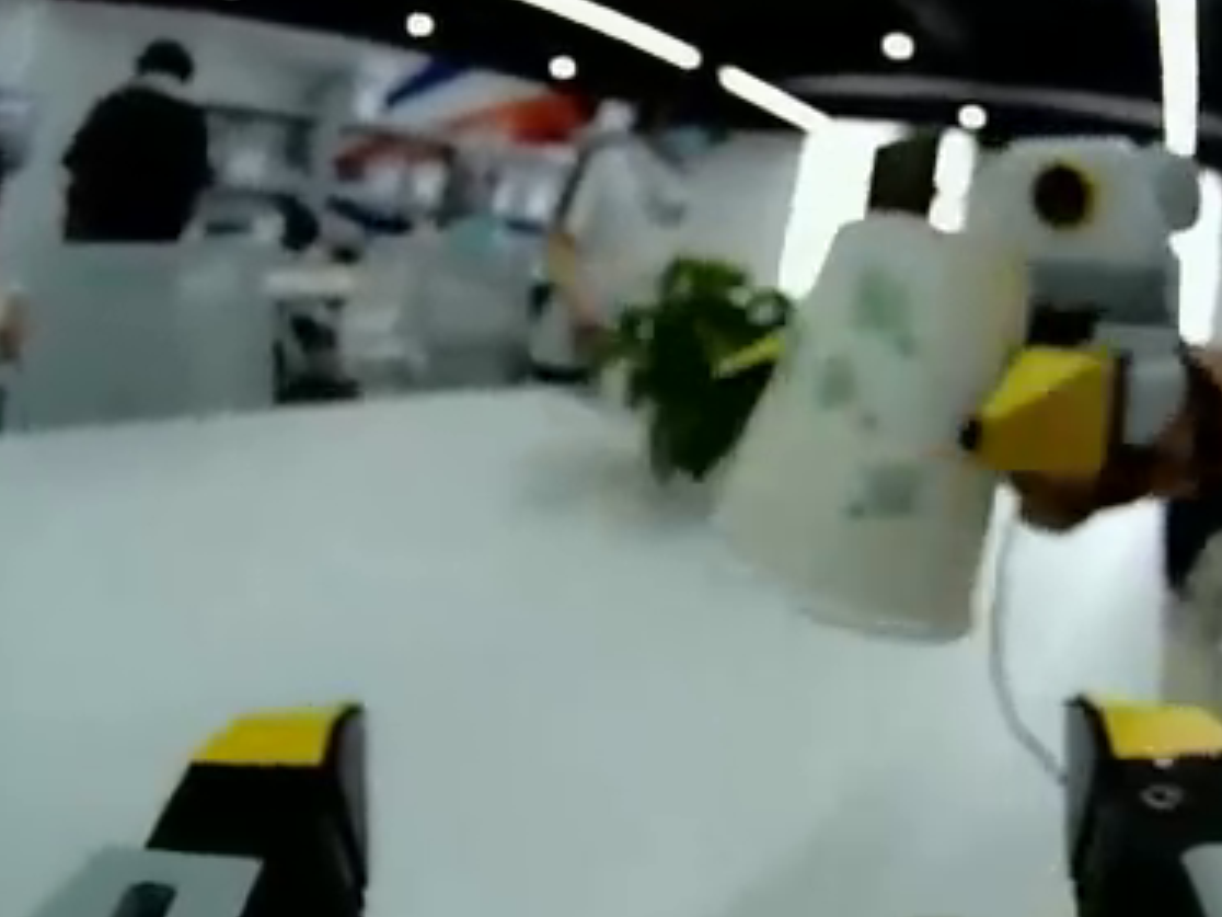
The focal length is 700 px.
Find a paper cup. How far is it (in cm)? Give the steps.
Pixel: (859, 504)
Edges: (834, 620), (907, 219)
Apparent span = sqrt((907 - 834)**2 + (620 - 219)**2) = 408 px
True span ~ 8.5 cm
Distance from the camera = focal length * true span / apparent span = 700 * 8.5 / 408 = 14.6 cm
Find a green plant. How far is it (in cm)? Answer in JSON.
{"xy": [704, 317], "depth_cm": 79.9}
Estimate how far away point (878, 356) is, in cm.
13.8
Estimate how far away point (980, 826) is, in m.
0.37
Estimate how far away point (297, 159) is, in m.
4.28
